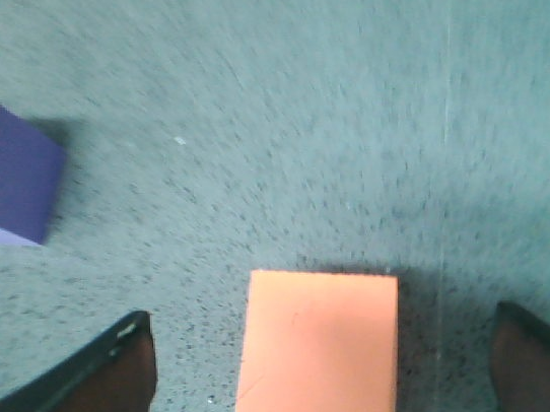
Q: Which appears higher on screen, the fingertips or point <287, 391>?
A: In the 2D image, the fingertips appear higher than point <287, 391>.
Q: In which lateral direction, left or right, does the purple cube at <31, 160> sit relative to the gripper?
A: Left, no doubt.
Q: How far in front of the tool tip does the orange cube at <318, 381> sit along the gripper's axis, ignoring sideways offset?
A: Around 2.1in forward.
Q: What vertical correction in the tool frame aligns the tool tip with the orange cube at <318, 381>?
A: It's 2.2in down in the gripper's frame.
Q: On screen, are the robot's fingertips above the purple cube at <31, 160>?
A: No.
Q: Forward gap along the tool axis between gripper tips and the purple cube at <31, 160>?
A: Close to 6.5in.
